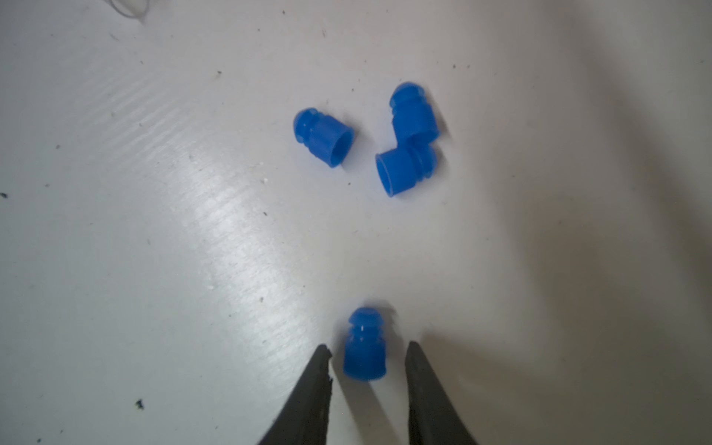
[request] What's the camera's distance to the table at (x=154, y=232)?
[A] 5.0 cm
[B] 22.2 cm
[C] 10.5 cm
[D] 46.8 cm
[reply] C
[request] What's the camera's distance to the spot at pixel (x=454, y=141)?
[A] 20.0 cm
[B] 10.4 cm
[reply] B
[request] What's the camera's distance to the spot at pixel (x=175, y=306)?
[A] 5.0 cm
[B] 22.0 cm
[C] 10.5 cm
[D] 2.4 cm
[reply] C
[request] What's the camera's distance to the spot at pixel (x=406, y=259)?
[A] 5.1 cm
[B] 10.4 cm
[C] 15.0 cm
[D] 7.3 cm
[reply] B
